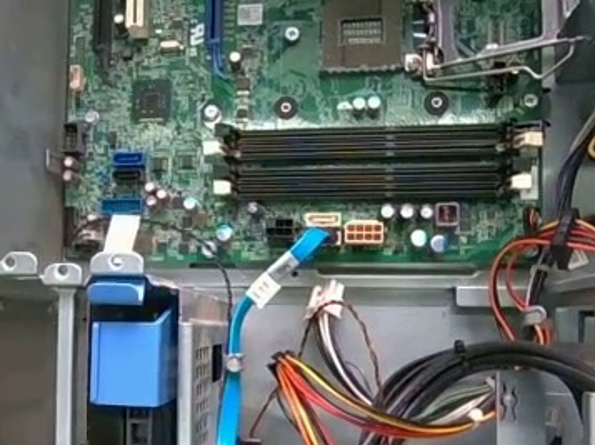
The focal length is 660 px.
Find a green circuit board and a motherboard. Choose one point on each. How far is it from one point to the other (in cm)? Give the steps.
Green circuit board: at (140, 95), depth ≈ 35.2 cm
Motherboard: at (255, 99), depth ≈ 34.2 cm
Gap across the image ≈ 6.1 cm
Depth gap = 35.2 - 34.2 = 1.0 cm
Straight-line distance = sqrt(gap across the image^2 + depth gap^2) = sqrt(6.1^2 + 1.0^2) = 6.2 cm
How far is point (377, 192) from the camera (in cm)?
32.4
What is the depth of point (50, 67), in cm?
34.5
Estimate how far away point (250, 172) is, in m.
0.334
